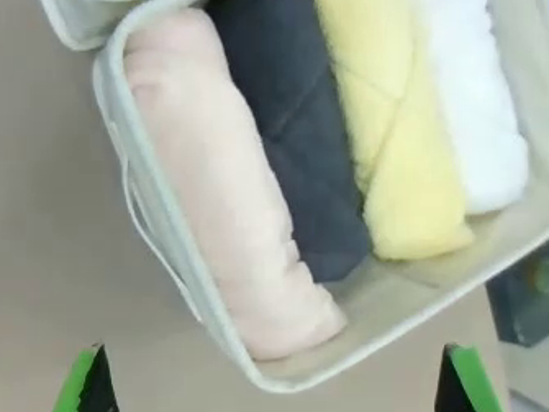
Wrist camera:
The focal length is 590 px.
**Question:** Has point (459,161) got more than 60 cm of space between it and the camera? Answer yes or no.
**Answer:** No

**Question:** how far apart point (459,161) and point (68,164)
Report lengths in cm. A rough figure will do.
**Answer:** 27

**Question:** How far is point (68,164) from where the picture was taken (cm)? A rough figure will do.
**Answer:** 39

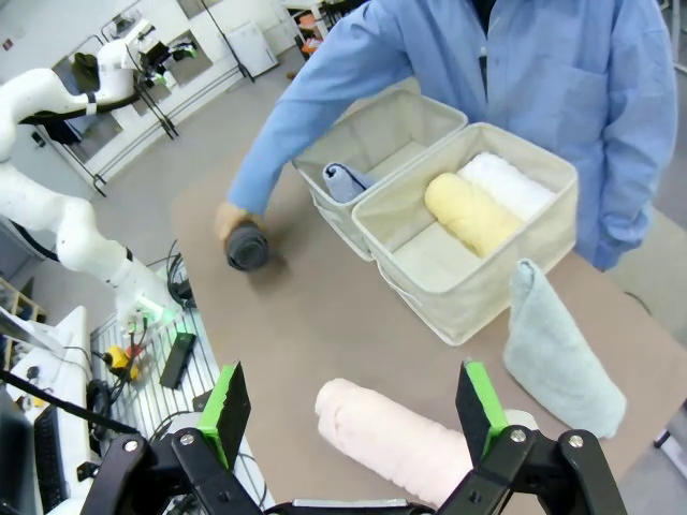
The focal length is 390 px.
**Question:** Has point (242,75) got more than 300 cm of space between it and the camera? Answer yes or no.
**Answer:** Yes

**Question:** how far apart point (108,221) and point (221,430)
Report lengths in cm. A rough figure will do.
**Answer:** 387

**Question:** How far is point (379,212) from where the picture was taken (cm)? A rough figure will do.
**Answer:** 61

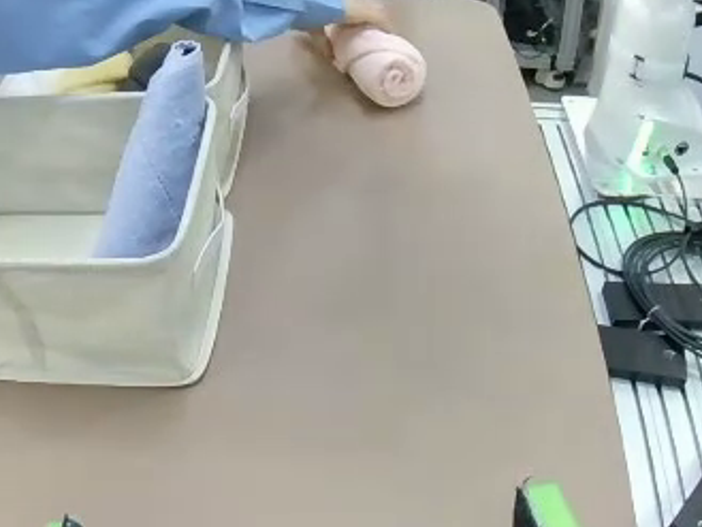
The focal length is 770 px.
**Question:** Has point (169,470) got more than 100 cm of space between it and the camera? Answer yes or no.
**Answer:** No

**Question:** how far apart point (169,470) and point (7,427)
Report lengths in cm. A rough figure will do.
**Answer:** 14

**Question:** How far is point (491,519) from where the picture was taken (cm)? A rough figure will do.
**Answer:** 53

